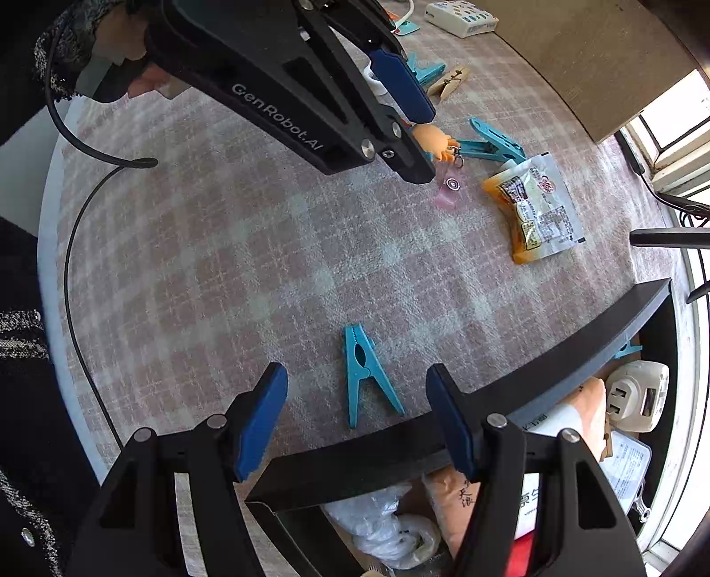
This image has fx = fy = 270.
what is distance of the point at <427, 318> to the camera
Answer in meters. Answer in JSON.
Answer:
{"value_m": 0.146}
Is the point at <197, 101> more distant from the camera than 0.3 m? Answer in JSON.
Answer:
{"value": false}
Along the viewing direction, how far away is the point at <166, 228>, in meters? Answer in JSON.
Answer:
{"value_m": 0.153}
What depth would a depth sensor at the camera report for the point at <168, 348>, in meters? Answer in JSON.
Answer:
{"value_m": 0.145}
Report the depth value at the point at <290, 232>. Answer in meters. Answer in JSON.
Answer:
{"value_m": 0.151}
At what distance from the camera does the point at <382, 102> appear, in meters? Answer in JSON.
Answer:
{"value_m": 0.160}
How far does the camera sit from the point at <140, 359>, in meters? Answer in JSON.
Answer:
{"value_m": 0.145}
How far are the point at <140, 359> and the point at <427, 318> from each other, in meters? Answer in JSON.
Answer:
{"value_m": 0.195}
